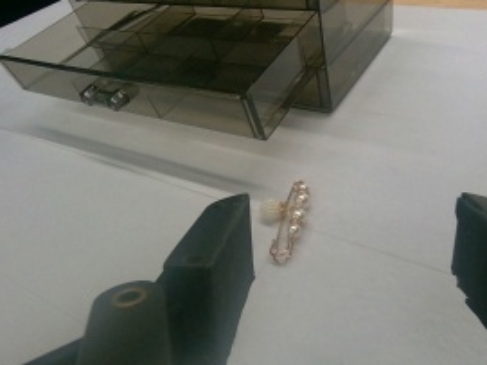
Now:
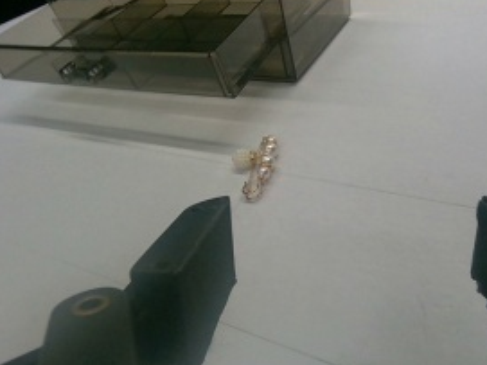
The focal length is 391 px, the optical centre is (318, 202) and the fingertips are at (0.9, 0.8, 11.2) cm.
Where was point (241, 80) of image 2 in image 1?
[273, 119]
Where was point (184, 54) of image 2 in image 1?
[212, 94]
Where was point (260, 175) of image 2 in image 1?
[290, 234]
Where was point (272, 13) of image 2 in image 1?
[310, 40]
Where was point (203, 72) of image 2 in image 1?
[233, 111]
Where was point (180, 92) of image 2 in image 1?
[206, 127]
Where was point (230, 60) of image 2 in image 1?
[263, 91]
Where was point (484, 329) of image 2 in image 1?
out of view
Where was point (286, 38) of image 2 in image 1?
[324, 67]
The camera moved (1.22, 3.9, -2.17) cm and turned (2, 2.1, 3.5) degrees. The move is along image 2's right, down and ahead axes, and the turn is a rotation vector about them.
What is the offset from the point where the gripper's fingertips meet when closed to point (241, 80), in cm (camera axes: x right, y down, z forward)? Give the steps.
In image 1: (273, 119)
Lens distortion: small
Corrected for the turn = (273, 119) rotated by (-2, -2.1, -3.5) degrees = (254, 136)
Disparity in y = 136 - 80 = 56 px
Pixels from centre = 136 - 202 = -66 px
Depth = (focal length · move down - pixels from centre · move ahead) / disparity = (391 · 3.9 - (-66) · (-2.17)) / 56 = (1524.9 - 143.22) / 56 = 1381.68 / 56 = 24.7 cm
Right of the camera = (x - centre x) · depth / focal length = (241 - 318) · 24.7 / 391 = -4.9 cm
Down from the camera = (y - centre y) · depth / focal length = (80 - 202) · 24.7 / 391 = -7.7 cm
Offset = (right, down, depth) - fingertips = (-4.9, -7.7, 24.7) - (0.9, 0.8, 11.2) = (-5.8, -8.5, 13.5) cm
Is that point where the fingertips would close? no
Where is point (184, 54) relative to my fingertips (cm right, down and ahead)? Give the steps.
In image 1: (212, 94)
Lens distortion: small
Corrected for the turn = (212, 94) rotated by (-2, -2.1, -3.5) degrees = (191, 115)
Disparity in y = 115 - 54 = 61 px
Pixels from centre = 115 - 202 = -87 px
Depth = (focal length · move down - pixels from centre · move ahead) / disparity = (391 · 3.9 - (-87) · (-2.17)) / 61 = (1524.9 - 188.79) / 61 = 1336.11 / 61 = 21.9 cm
Right of the camera = (x - centre x) · depth / focal length = (184 - 318) · 21.9 / 391 = -7.5 cm
Down from the camera = (y - centre y) · depth / focal length = (54 - 202) · 21.9 / 391 = -8.3 cm
Offset = (right, down, depth) - fingertips = (-7.5, -8.3, 21.9) - (0.9, 0.8, 11.2) = (-8.4, -9.1, 10.7) cm
Is that point where the fingertips would close? no
